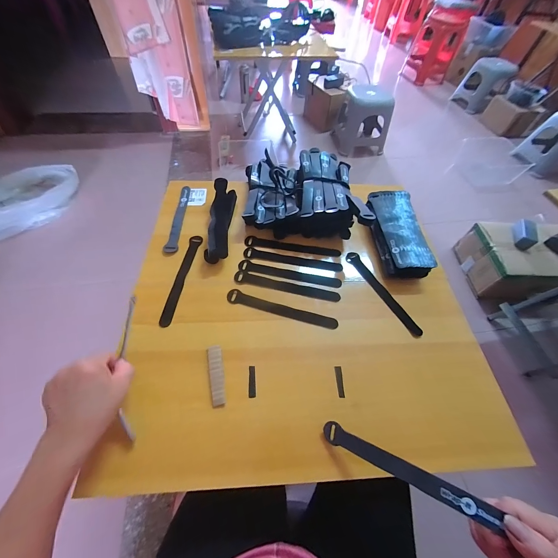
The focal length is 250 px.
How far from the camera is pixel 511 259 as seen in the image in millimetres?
949

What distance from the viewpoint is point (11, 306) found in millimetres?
958

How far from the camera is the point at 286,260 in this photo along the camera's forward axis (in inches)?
19.71

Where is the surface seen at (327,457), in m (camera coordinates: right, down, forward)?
(0.064, 0.233, 0.324)

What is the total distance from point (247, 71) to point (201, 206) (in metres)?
1.775

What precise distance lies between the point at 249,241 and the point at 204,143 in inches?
49.93

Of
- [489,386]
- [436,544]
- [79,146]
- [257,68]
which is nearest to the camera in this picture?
[489,386]

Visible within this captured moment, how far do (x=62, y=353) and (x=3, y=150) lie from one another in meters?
1.107

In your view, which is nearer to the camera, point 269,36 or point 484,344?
point 484,344

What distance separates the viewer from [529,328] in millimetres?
918

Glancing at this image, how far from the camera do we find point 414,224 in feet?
1.660

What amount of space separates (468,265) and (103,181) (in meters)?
2.040

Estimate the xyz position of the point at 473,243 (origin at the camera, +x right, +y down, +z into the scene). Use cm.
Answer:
(83.9, -15.2, 106.8)

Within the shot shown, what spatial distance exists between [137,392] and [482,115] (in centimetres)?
278.6

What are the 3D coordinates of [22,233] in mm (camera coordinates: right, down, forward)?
(-1145, -204, 1107)

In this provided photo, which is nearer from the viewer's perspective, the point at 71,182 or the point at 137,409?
the point at 137,409

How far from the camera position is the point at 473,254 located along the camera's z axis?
1.070 meters

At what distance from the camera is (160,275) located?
0.448 metres

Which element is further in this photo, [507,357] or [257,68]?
[257,68]

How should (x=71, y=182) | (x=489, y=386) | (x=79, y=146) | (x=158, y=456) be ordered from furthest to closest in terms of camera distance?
(x=79, y=146) → (x=71, y=182) → (x=489, y=386) → (x=158, y=456)

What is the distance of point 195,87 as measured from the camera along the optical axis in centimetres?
147.3

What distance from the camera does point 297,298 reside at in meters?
0.446

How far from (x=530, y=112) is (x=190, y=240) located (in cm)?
254.3
